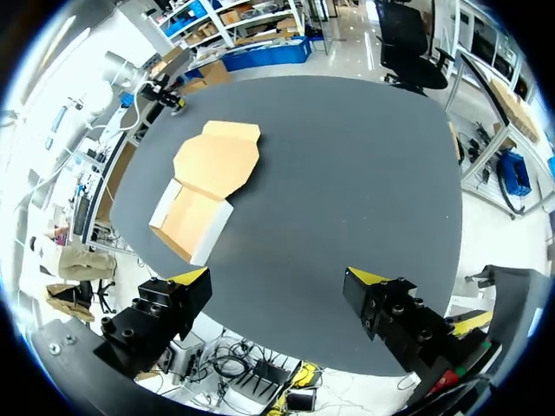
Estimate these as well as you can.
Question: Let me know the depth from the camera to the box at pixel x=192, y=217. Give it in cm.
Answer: 39.4cm

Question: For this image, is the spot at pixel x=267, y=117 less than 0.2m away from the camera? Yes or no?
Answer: no

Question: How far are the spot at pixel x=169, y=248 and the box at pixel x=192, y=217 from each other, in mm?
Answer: 106mm

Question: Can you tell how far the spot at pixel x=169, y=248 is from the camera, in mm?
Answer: 390mm

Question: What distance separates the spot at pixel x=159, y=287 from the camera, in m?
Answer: 0.066m

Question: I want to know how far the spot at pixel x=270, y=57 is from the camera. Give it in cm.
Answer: 174.5cm

